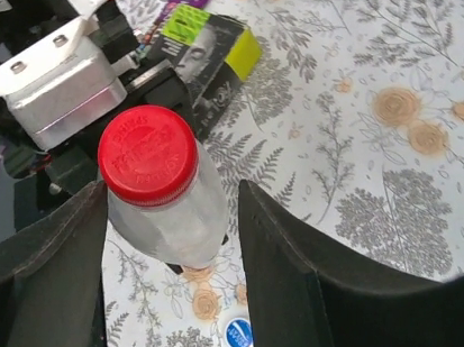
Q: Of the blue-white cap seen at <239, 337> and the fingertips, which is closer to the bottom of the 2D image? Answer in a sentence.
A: The blue-white cap seen at <239, 337> is closer to the bottom edge than the fingertips.
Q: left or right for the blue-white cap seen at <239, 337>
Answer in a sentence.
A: In this image, the blue-white cap seen at <239, 337> sits on the gripper's right.
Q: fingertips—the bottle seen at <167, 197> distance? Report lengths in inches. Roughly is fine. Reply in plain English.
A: Distance from the fingertips to the bottle seen at <167, 197>: 1 in.
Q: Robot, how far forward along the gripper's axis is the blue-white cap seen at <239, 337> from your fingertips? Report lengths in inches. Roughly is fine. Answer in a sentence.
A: The gripper's remaining advance to be level with the blue-white cap seen at <239, 337> is 1 in.
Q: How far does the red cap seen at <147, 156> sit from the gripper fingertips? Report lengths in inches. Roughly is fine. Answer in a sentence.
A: The straight-line distance between the gripper tips and the red cap seen at <147, 156> is 1 in.
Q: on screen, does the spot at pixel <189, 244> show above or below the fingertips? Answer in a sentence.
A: In the image, the spot at pixel <189, 244> is below the fingertips.
